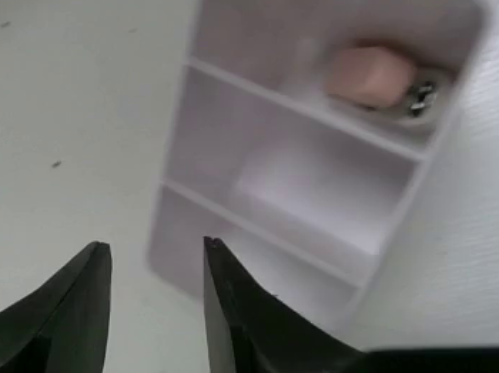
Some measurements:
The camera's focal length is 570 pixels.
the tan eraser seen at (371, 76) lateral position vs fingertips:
88 mm right
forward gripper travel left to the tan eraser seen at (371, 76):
104 mm
